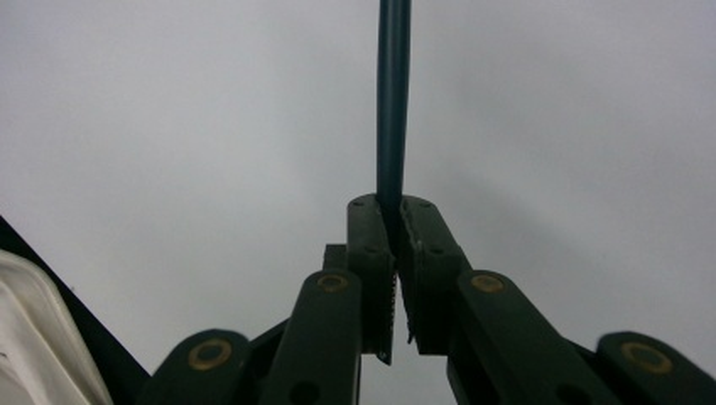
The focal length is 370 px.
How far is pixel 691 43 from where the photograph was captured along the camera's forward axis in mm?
136

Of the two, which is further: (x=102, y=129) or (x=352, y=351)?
(x=102, y=129)

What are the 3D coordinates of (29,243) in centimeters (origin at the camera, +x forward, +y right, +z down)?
(18.6, -16.8, 2.1)

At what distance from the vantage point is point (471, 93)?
149 millimetres

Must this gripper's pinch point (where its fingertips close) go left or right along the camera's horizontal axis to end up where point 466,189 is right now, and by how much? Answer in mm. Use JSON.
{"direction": "right", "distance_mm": 36}

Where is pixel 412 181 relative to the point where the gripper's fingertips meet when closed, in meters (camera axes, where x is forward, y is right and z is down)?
(0.042, 0.014, -0.015)

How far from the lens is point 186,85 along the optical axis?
17.0 cm

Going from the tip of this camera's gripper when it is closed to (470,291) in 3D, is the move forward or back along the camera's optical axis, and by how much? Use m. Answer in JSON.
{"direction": "back", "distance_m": 0.045}

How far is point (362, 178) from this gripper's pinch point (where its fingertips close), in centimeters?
4.9

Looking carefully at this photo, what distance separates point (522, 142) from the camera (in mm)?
146

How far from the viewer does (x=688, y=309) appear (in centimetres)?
13.8

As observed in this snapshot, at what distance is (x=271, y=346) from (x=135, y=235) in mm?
146

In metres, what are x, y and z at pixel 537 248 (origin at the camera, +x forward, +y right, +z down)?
(0.147, 0.072, 0.019)

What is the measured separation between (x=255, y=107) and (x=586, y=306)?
162mm

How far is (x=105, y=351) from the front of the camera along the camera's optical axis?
0.592 feet

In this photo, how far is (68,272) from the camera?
183 mm

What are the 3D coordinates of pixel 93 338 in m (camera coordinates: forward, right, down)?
(0.181, -0.131, 0.068)

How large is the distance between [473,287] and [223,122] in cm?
13.9

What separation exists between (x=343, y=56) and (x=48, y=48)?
151 mm

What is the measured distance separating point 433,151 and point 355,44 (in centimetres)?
5.6

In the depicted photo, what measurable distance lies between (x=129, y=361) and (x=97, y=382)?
1.9 centimetres

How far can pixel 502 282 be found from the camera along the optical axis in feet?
0.234

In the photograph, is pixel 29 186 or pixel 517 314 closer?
pixel 517 314

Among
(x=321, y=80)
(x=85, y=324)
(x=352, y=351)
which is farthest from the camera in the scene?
(x=85, y=324)

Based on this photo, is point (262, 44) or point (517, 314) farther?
point (262, 44)

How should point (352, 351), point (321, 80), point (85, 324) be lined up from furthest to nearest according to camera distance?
point (85, 324) → point (321, 80) → point (352, 351)

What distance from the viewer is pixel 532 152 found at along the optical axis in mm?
146
